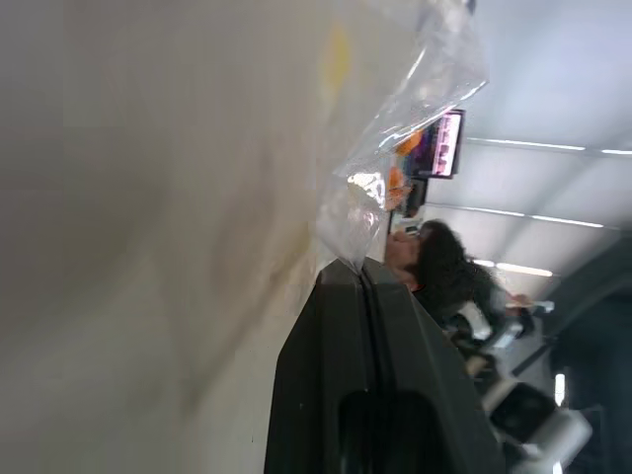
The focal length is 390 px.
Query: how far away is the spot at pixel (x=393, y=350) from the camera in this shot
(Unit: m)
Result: 0.063 m
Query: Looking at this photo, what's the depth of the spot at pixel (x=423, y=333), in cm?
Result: 6.7 cm
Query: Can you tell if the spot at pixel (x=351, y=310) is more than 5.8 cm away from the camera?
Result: Yes
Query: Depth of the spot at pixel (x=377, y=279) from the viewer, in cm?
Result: 8.0 cm
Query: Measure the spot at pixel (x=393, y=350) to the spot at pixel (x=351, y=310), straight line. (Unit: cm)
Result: 1.2 cm
